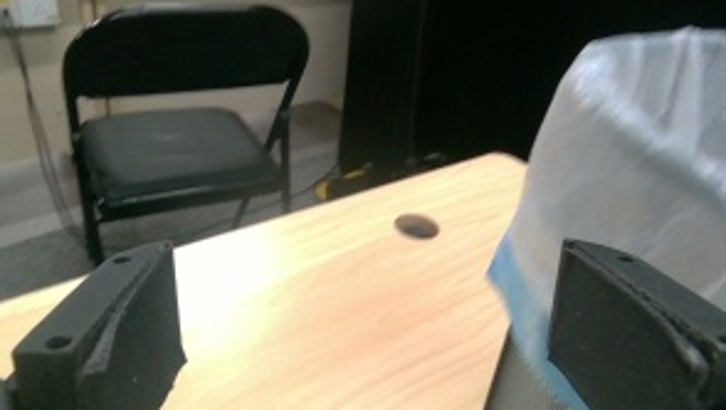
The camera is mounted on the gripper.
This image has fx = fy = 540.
From where this photo was taken, how far away is the point at (401, 225)? Give it in millimetres. Number only.
602
Between the point at (411, 132) and the point at (401, 225), what's the distance? Give it in millimetres. Number only.
1278
Which lies at a shorter distance from the camera: the point at (20, 225) or the point at (522, 391)?
point at (522, 391)
So how far away from us is the point at (411, 132) in this picture? Give it in millimetres. Number only.
1846
I'd like to know the distance between the point at (20, 225) and the point at (60, 151). Give it in millimetres. Number only.
281
